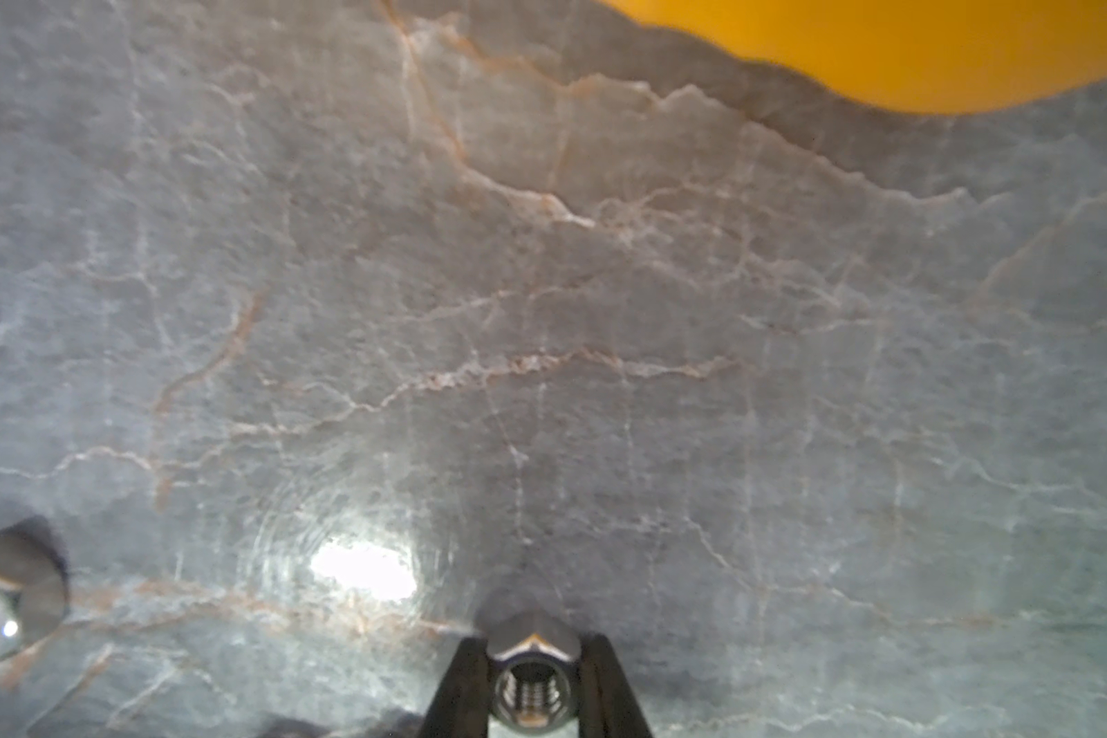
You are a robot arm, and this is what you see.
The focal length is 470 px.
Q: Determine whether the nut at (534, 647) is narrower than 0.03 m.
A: Yes
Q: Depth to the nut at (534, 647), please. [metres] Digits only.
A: 0.09
